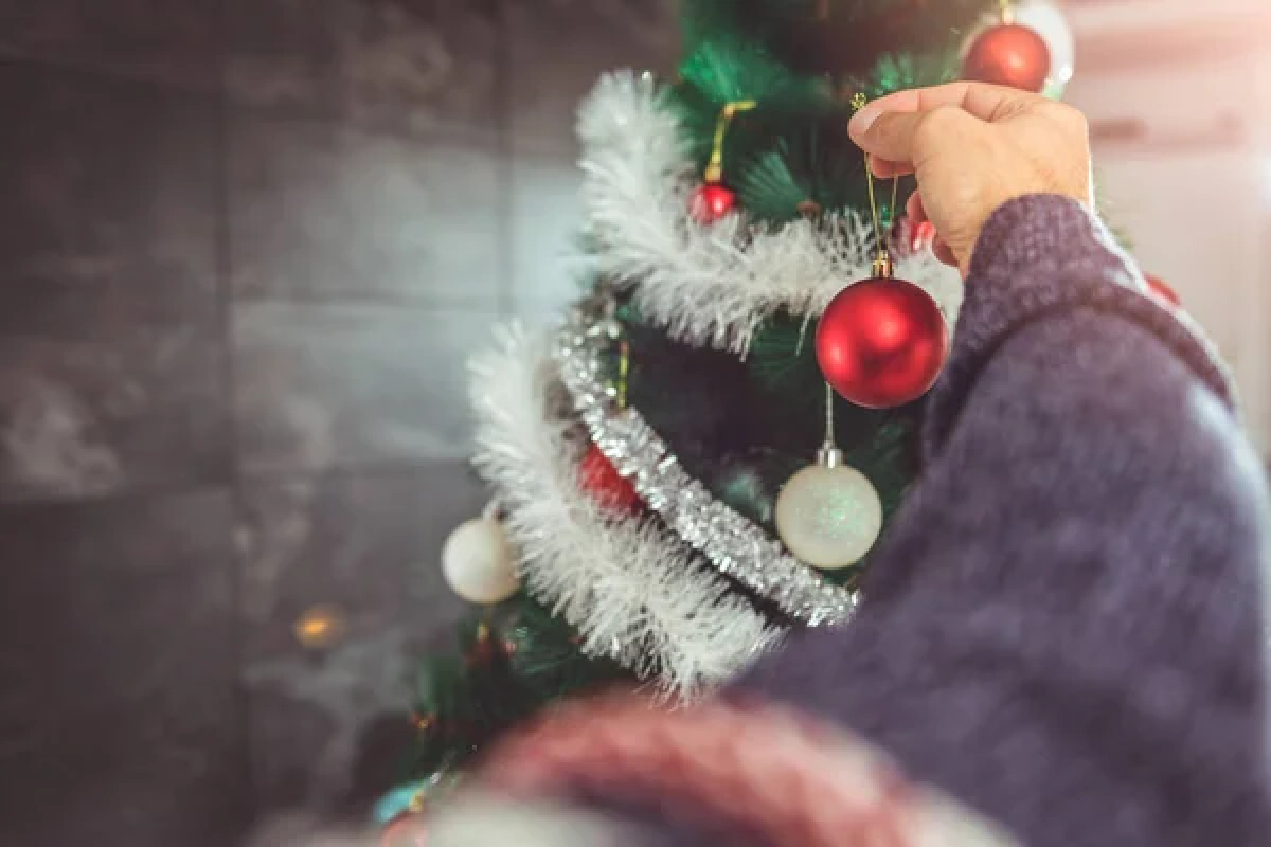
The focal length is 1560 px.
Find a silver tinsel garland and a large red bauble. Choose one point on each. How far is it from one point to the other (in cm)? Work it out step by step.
Silver tinsel garland: pixel (681, 488), depth ≈ 88.0 cm
Large red bauble: pixel (882, 344), depth ≈ 71.8 cm
Offset in the image plane ≈ 11.4 cm
Depth offset = 88.0 - 71.8 = 16.2 cm
Distance = √(offset in the image plane² + depth offset²) = √(11.4² + 16.2²) = 19.8 cm
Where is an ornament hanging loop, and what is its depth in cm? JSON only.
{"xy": [873, 210], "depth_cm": 77.3}
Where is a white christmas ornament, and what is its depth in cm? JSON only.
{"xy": [829, 513], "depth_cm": 82.4}
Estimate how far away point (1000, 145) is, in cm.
60.9
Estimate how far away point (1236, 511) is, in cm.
48.7
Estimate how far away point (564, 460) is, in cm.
91.2
